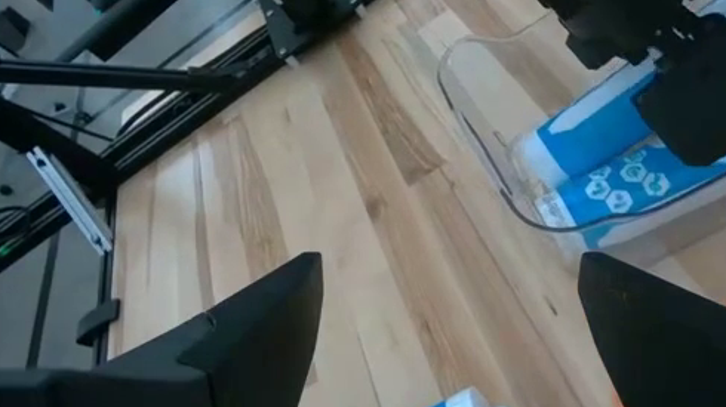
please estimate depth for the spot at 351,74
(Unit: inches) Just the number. 21.6
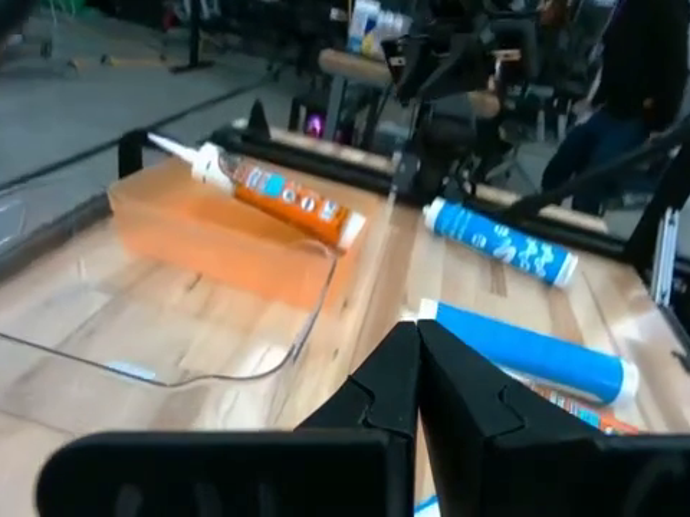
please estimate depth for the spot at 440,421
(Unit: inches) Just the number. 3.1
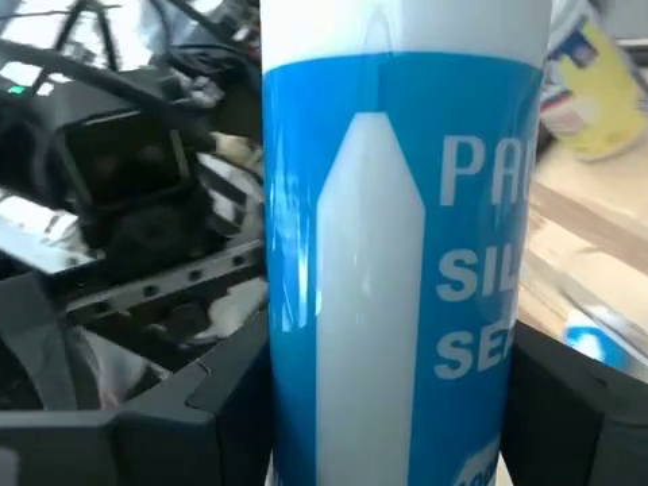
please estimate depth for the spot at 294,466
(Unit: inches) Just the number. 3.0
